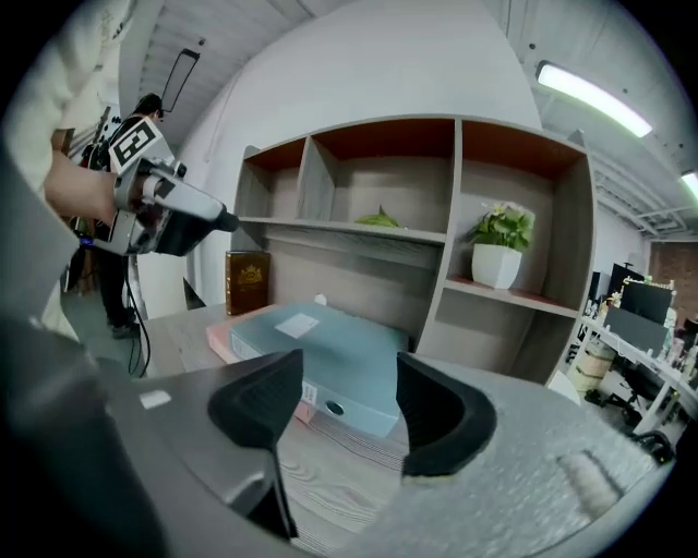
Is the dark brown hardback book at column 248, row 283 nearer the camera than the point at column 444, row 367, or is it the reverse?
The point at column 444, row 367 is closer to the camera.

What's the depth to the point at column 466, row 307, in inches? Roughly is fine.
Estimated at 13 inches.

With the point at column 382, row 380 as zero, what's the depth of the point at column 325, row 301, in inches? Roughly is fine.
My estimate is 11 inches.

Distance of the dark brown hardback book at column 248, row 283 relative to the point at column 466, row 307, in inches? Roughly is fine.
That's roughly 26 inches.

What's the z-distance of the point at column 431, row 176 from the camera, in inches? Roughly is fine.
Close to 13 inches.

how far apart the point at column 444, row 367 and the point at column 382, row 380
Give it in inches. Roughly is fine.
That's roughly 8 inches.

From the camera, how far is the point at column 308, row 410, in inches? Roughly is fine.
It's about 9 inches away.

